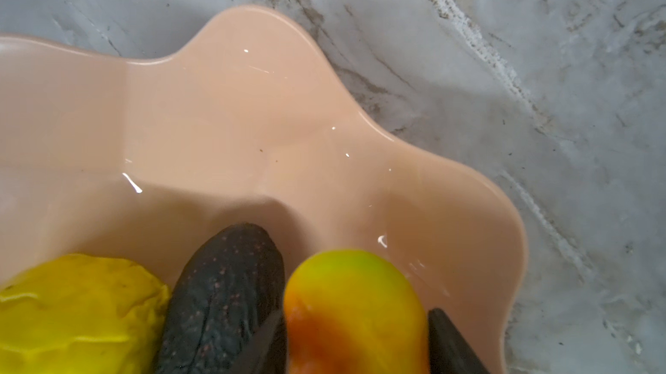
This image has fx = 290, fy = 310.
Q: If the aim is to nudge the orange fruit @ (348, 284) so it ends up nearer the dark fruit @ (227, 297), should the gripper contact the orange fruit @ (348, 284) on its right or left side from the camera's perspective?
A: right
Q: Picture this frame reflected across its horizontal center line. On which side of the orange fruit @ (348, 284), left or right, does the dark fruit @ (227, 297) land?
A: left
